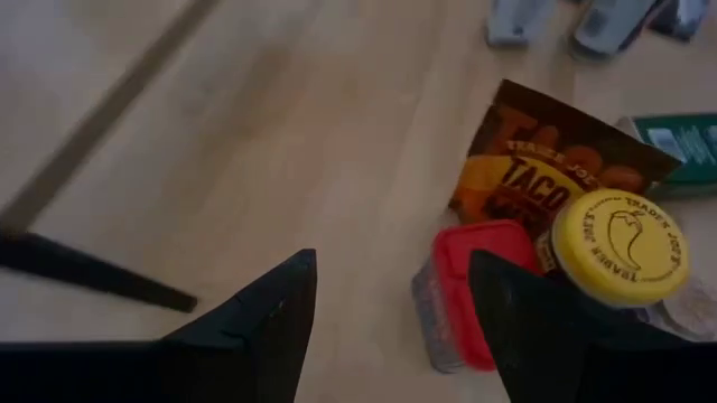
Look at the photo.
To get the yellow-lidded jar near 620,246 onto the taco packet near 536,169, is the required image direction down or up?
up
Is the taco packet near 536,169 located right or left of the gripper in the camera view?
right
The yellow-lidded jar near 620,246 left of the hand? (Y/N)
N
